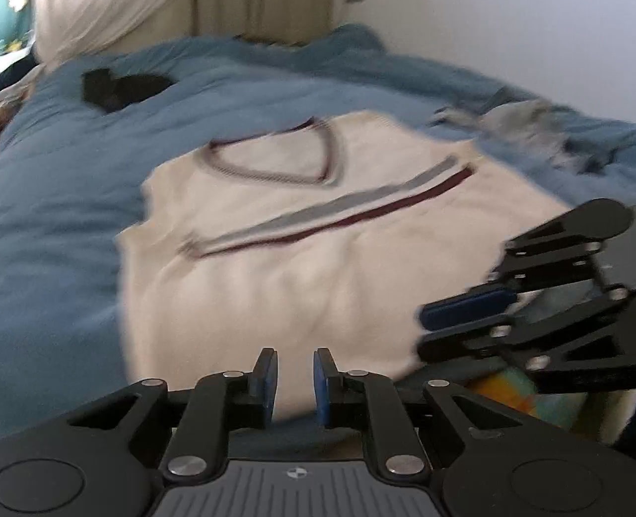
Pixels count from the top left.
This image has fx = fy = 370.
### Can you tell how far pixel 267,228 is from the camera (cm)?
about 31.6 centimeters

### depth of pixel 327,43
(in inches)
about 60.2 inches

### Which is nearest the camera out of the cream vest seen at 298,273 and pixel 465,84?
the cream vest seen at 298,273

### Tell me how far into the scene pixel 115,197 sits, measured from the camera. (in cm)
about 39.3 centimeters

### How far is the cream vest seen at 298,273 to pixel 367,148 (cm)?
about 26.8 centimeters

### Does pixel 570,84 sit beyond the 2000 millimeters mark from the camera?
no

